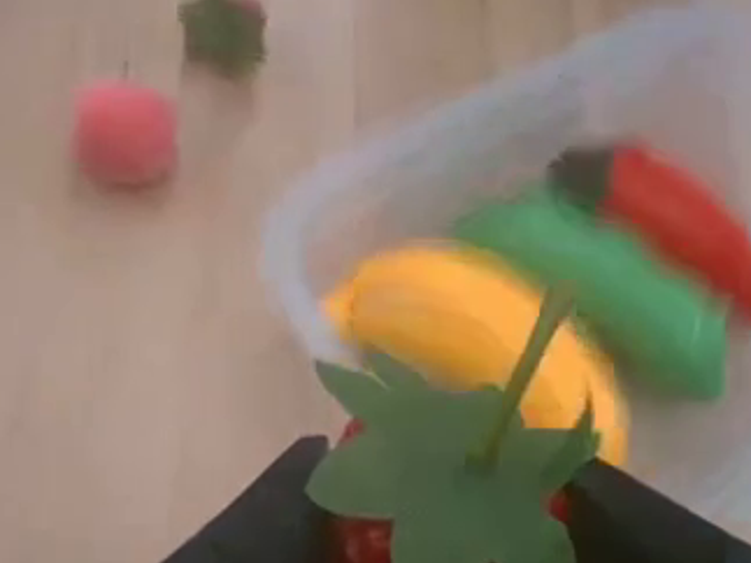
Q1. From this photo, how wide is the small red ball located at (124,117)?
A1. About 2.8cm.

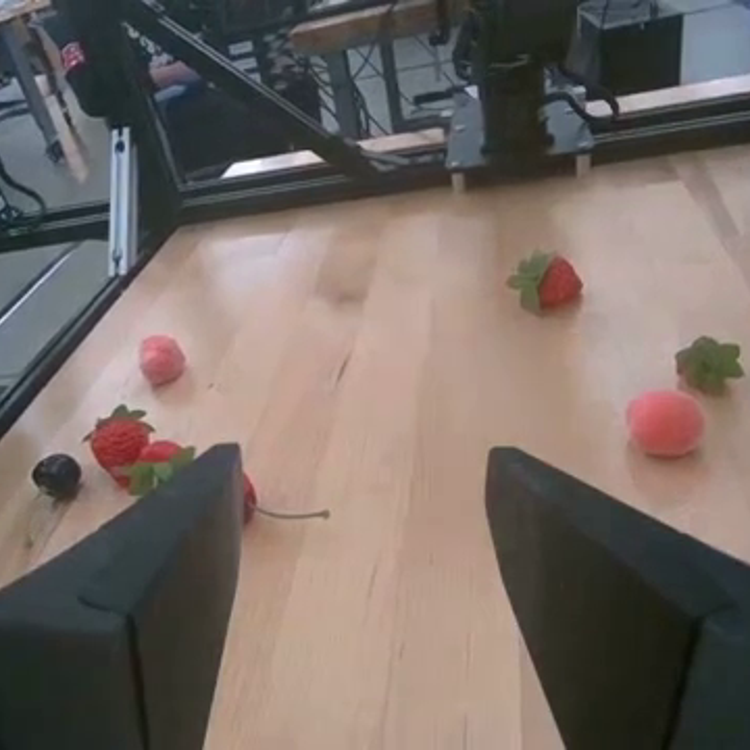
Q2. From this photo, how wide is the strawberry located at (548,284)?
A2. About 3.5cm.

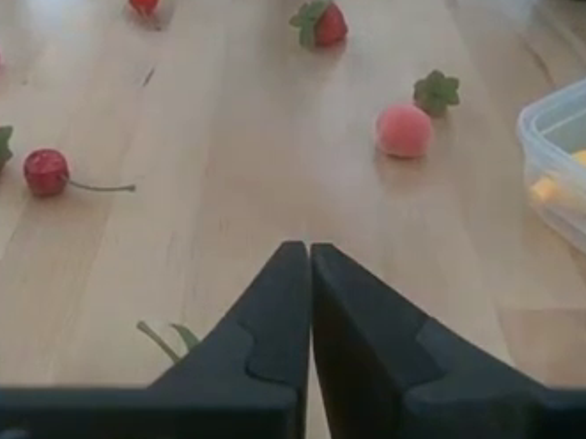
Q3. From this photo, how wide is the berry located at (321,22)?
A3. About 3.7cm.

